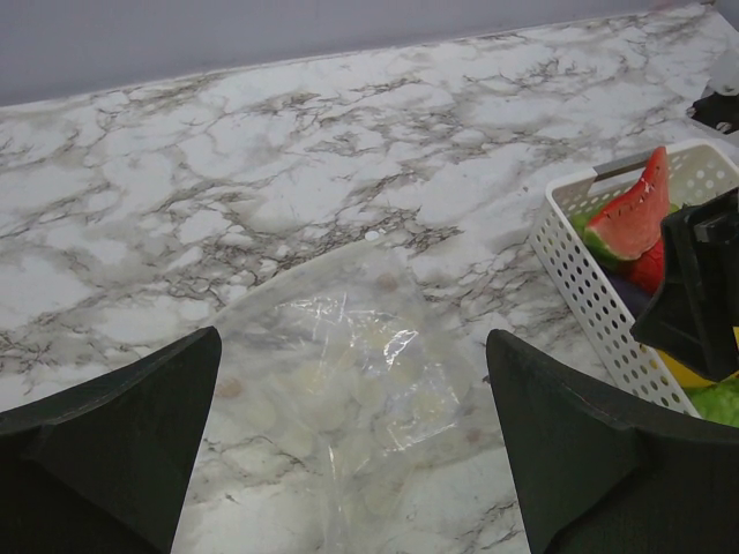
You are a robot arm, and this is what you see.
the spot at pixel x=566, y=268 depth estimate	0.454 meters
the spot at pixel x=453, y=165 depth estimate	0.559 meters
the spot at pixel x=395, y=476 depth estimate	0.395 meters
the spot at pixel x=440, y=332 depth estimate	0.457 meters
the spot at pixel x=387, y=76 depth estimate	0.630 meters
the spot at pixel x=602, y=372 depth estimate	0.443 meters
